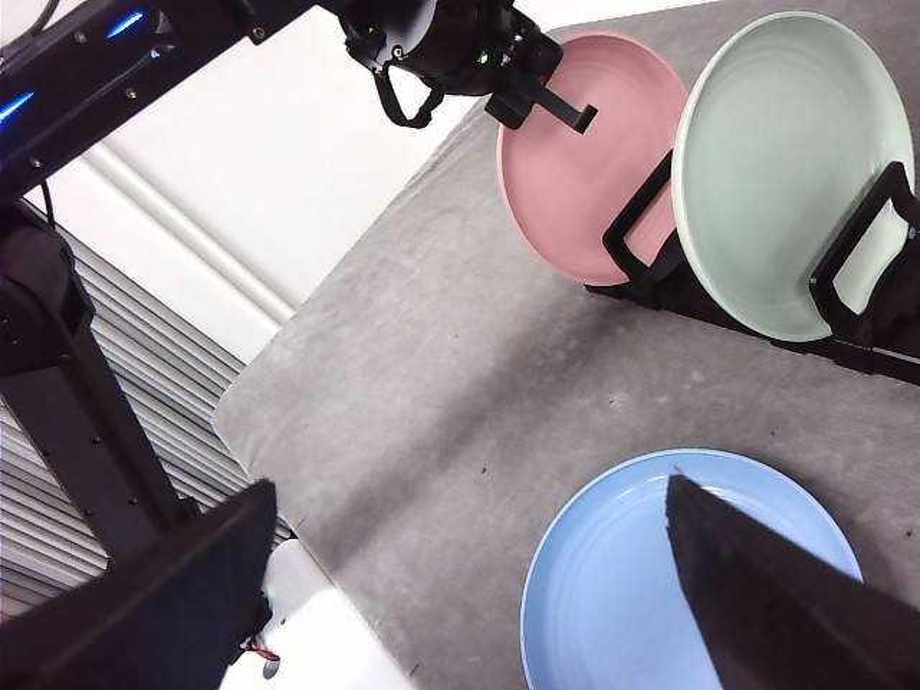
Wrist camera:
alignment offset from the gripper axis to the green plate @ 794,122 = Right by 20.9 cm, up by 5.2 cm
finger-to-black rack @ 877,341 gap = 38.0 cm
end effector tip to the blue plate @ 608,624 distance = 33.0 cm
remaining fingertip advance to the green plate @ 794,122 = 34.0 cm
